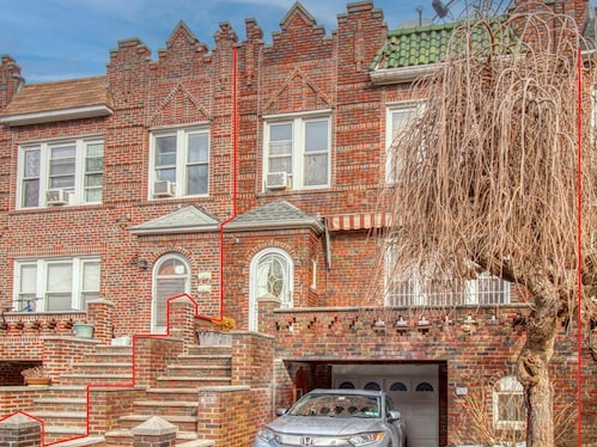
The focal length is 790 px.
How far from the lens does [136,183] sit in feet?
60.8

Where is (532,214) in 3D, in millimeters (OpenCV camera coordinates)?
(2447, -94, 8199)

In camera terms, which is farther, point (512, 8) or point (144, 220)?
point (144, 220)

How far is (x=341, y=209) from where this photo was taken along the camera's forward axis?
16850 millimetres

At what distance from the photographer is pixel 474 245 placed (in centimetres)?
849

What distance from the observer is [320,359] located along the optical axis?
41.8 ft

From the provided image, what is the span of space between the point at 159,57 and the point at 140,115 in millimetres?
1453

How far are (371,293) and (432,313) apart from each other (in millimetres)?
2934

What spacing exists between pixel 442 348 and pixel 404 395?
11.9 feet

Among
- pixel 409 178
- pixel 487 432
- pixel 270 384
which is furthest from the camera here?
pixel 270 384

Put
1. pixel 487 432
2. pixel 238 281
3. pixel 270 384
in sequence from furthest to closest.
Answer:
1. pixel 238 281
2. pixel 270 384
3. pixel 487 432

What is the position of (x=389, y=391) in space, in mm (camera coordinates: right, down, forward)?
(1797, 3321, 15559)

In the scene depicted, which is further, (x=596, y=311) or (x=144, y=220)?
(x=144, y=220)

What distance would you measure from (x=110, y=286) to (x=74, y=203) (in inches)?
93.2

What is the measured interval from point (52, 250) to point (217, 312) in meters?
4.97

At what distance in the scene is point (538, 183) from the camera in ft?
26.9

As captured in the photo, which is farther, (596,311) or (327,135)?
(327,135)

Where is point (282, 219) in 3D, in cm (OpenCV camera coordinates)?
(-32, -9, 1619)

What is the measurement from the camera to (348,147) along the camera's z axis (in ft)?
55.7

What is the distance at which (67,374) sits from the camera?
13616 mm

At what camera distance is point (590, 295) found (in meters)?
9.44

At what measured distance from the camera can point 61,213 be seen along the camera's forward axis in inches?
752

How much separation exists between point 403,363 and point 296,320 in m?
2.55
